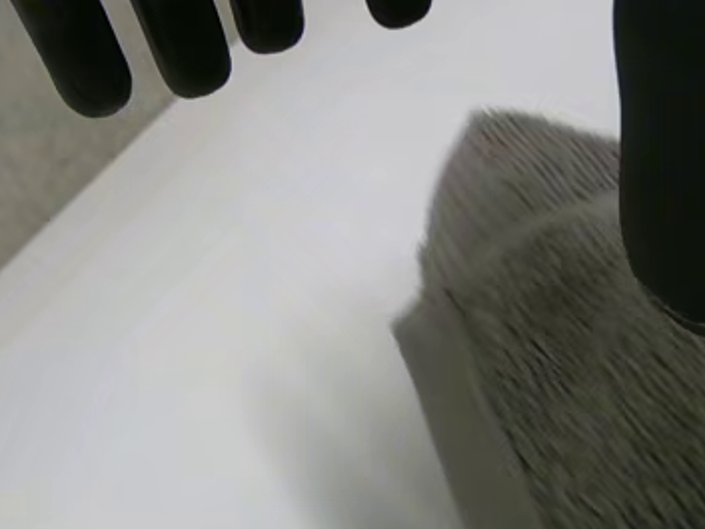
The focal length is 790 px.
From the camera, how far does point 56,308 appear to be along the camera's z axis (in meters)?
0.566

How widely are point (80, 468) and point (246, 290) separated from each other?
120 mm

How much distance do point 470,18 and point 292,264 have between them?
19.0cm

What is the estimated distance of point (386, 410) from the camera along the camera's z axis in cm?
29.4

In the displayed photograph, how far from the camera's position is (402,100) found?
1.475 ft

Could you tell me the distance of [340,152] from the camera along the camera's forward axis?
45.5 cm

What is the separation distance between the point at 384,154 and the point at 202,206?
15.9 cm

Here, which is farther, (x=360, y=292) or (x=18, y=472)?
(x=18, y=472)

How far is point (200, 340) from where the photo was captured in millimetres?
413

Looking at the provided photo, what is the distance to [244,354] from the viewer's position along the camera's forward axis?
1.236ft

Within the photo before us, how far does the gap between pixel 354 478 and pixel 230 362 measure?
118mm

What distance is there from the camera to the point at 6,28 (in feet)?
2.128

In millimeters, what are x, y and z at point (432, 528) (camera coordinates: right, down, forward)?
(25, 81, 249)

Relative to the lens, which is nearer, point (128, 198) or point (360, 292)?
point (360, 292)

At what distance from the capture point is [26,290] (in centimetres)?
62.6

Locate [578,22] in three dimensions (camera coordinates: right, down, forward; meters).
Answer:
(0.115, -0.123, 0.387)

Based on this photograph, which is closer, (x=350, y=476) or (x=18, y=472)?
(x=350, y=476)

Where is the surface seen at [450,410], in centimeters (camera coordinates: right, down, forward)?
(3.4, 5.0, 27.3)

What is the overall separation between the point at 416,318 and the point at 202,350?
13.7 centimetres

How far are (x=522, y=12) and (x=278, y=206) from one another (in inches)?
7.00

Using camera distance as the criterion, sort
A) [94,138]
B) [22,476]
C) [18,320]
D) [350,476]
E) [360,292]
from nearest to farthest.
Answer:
[350,476] < [360,292] < [22,476] < [18,320] < [94,138]

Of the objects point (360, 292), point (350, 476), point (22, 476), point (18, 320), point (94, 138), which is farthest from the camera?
point (94, 138)

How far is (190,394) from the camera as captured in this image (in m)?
0.384
